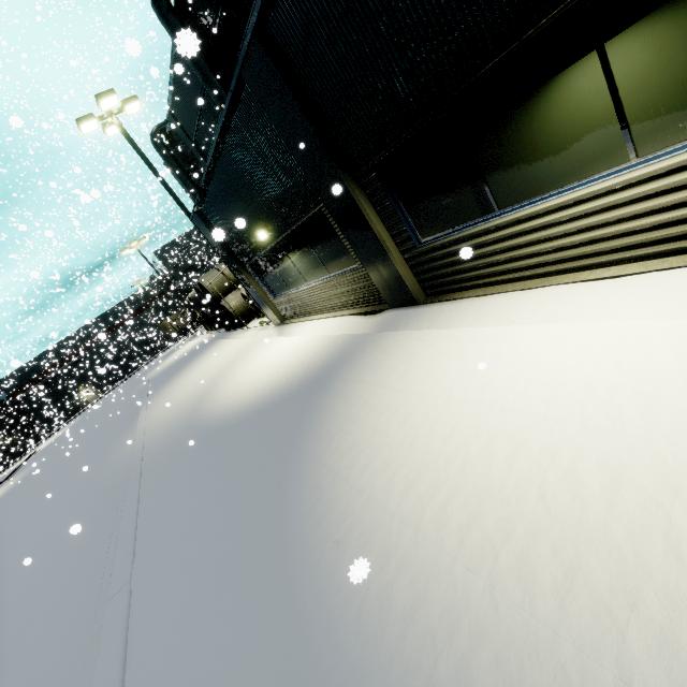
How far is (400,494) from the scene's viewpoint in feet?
9.58

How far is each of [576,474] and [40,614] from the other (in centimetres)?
827

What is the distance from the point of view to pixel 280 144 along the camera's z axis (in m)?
6.71

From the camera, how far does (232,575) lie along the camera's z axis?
3.31m

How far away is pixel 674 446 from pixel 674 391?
462 millimetres

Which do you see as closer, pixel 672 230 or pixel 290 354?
pixel 672 230

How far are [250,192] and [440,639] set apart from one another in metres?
9.31

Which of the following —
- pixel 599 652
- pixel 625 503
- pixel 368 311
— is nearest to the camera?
pixel 599 652

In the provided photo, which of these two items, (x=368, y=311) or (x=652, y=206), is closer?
(x=652, y=206)

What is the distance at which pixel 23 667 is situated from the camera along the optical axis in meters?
4.70

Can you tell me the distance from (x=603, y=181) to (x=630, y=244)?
0.75 m

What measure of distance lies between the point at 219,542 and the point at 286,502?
3.06 feet

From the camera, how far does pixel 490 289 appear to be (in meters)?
5.34

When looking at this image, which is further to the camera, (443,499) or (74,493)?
(74,493)

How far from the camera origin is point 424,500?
2.71 metres

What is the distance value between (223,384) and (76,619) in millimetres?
6079

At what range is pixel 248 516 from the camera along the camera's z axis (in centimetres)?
396

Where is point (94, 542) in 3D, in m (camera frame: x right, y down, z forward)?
(-4.96, 3.98, 6.86)

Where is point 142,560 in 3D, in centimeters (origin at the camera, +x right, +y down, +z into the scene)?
(-268, 290, 458)

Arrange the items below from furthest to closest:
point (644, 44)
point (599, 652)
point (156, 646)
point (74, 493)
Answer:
1. point (74, 493)
2. point (156, 646)
3. point (644, 44)
4. point (599, 652)

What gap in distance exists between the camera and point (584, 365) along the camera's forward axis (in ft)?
9.45

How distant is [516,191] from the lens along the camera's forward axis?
4.29m

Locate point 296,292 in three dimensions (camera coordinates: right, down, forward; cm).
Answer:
(-150, -164, 1104)
